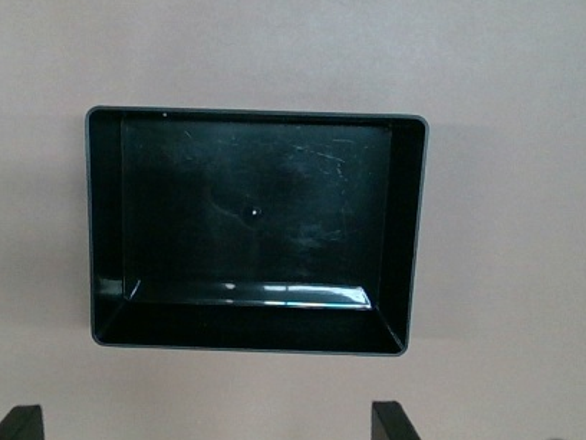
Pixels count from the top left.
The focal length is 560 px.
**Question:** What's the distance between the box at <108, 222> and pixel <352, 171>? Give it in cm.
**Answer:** 27.3 centimeters

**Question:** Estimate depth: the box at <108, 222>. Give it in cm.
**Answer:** 58.4 centimeters

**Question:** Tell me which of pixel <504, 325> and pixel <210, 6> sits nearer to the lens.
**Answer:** pixel <210, 6>

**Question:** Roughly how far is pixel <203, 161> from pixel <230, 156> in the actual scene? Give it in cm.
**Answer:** 3.1 centimeters

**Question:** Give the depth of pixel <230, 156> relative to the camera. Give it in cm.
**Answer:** 61.6 centimeters

